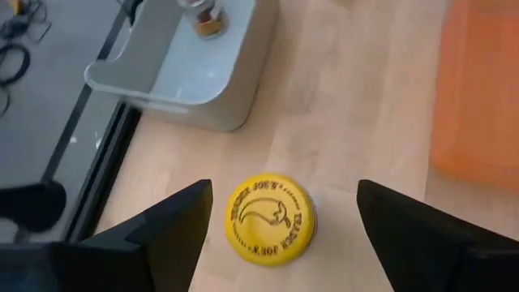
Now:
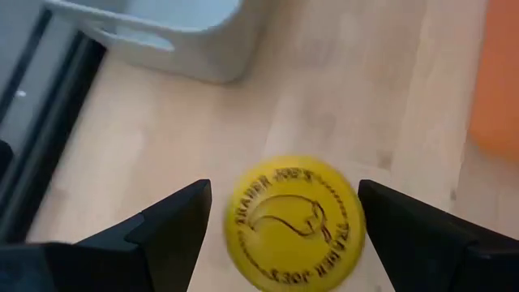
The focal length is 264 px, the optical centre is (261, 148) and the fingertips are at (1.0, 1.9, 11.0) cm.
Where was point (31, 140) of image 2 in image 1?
[89, 183]
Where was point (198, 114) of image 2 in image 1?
[211, 155]
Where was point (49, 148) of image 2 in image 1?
[103, 188]
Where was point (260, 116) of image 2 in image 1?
[258, 152]
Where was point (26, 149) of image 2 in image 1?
[85, 190]
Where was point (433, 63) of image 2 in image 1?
[397, 105]
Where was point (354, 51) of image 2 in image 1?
[332, 98]
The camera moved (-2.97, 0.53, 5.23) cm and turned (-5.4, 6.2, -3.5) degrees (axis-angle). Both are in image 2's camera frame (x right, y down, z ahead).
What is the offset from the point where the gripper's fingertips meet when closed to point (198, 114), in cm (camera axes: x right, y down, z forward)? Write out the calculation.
Same point in image 1: (211, 155)
Lens distortion: small
Without the rotation = (211, 155) rotated by (5.4, -6.2, 3.5) degrees = (181, 126)
Disparity in x = 181 - 198 = -17 px
Pixels from centre = 181 - 261 = -80 px
Depth = (focal length * move right - pixels from centre * move ahead) / disparity = (264 * (-2.97) - (-80) * 5.23) / (-17) = (-784.08 - (-418.4)) / (-17) = -365.68 / (-17) = 21.5 cm
Right of the camera = (x - centre x) * depth / focal length = (198 - 261) * 21.5 / 264 = -5.1 cm
Down from the camera = (y - centre y) * depth / focal length = (114 - 148) * 21.5 / 264 = -2.8 cm
From the fingertips = (right, down, depth) - fingertips = (-5.1, -2.8, 21.5) - (1.0, 1.9, 11.0) = (-6.1, -4.7, 10.5) cm
If I closed now, would that point be between the fingertips? no
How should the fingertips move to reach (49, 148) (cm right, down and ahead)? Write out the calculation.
Same point in image 1: (103, 188)
Lens distortion: small, but the parallax is too slight for a reliable depth
Estimated depth: about 20.5 cm
Right of the camera: about -16.7 cm
Down from the camera: about 0.0 cm
From the fingertips = (right, down, depth) - fingertips = (-16.7, 0.0, 20.5) - (1.0, 1.9, 11.0) = (-17.7, -1.9, 9.5) cm
If I closed now, would that point be between the fingertips? no
